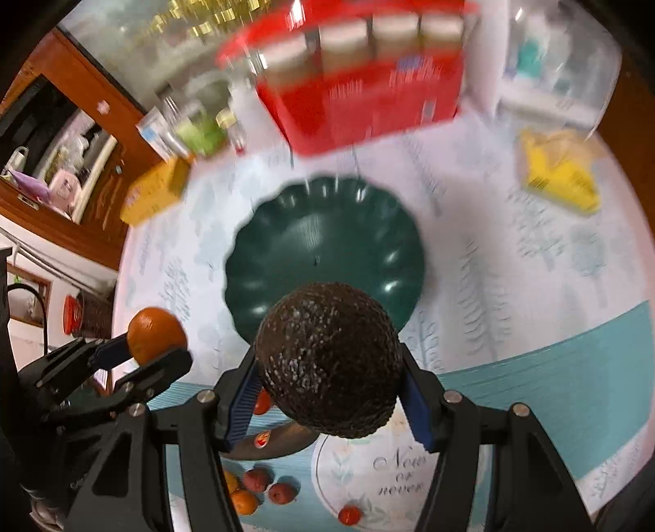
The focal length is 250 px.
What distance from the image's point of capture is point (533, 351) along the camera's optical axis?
0.20m

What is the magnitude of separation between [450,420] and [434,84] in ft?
1.19

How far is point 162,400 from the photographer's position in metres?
0.31

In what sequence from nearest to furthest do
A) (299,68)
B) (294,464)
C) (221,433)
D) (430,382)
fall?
(221,433) < (430,382) < (299,68) < (294,464)

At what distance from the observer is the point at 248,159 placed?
0.40m

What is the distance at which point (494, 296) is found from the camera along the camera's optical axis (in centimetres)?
23.6

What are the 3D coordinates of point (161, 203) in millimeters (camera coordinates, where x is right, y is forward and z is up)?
(-339, 406, 159)

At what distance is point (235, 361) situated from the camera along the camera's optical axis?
293 millimetres

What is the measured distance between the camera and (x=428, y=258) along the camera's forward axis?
26.8 centimetres

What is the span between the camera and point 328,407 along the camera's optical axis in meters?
0.08

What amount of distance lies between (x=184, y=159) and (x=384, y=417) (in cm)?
56.6

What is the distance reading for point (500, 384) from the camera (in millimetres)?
208

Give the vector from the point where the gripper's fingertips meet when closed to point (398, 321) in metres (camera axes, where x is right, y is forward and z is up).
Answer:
(0.067, 0.107, -0.003)

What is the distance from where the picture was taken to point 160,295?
14.24 inches

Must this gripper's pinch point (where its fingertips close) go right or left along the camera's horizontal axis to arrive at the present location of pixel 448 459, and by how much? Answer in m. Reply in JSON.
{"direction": "right", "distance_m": 0.030}

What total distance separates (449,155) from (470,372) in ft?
0.95

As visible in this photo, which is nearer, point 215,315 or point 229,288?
point 229,288

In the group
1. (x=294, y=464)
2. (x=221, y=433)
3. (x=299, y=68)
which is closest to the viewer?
(x=221, y=433)

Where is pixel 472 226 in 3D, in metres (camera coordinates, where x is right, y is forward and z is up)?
(0.175, 0.264, 0.067)

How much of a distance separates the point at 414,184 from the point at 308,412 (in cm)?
30.5

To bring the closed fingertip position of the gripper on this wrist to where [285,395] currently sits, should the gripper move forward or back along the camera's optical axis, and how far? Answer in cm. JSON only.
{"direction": "back", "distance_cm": 4.7}

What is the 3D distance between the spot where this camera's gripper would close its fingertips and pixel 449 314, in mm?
174

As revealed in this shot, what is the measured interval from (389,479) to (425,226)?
0.977 ft

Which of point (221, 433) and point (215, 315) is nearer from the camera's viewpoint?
point (221, 433)

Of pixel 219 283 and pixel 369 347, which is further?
pixel 219 283

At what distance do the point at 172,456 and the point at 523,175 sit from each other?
2.220 feet

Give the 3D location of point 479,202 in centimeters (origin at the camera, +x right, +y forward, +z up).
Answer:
(19.5, 26.9, 10.2)
